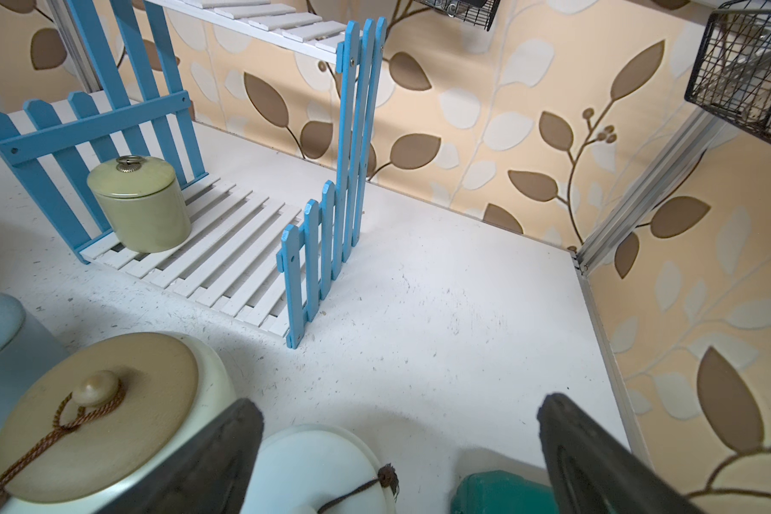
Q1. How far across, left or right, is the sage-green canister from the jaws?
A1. 0.299m left

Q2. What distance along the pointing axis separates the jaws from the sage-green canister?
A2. approximately 0.256m

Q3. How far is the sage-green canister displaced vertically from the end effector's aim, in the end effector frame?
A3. 0.006m up

